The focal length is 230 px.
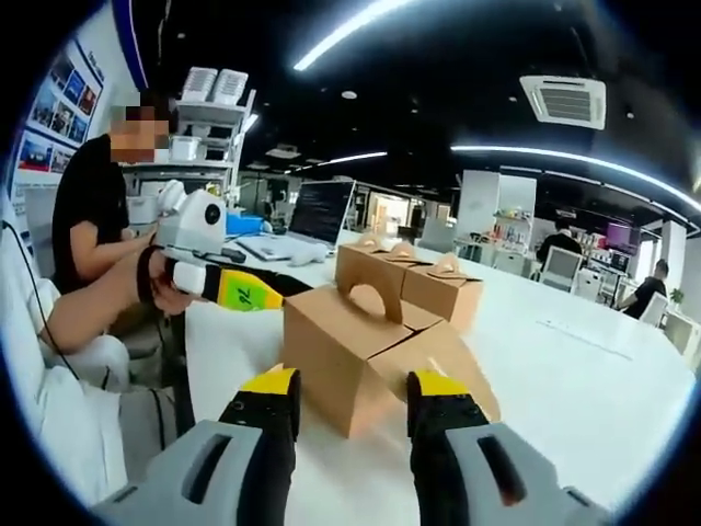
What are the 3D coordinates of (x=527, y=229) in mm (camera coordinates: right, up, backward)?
(2815, 558, -2953)

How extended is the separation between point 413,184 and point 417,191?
0.643ft

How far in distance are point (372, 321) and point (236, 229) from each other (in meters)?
1.05

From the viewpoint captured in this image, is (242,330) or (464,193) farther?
(464,193)

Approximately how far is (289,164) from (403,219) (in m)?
3.19

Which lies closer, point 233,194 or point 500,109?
point 233,194

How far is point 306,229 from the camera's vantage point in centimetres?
88.0

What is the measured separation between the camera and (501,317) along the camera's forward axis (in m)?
0.40

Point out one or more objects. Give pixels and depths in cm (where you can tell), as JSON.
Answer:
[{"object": "laptop", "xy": [317, 213], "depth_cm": 85.0}, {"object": "white table", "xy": [570, 373]}, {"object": "black shirt", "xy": [93, 207]}]

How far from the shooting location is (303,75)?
2.29 metres

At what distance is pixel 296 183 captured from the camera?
5.59 m

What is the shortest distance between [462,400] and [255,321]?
0.28 m

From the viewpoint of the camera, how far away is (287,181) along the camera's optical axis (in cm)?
542.6

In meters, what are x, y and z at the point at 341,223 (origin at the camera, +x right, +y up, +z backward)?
(-0.042, 0.134, -0.751)

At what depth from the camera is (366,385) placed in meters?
0.13

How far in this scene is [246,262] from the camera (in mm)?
559

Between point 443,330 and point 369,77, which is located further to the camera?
point 369,77

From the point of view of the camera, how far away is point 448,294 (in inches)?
11.44
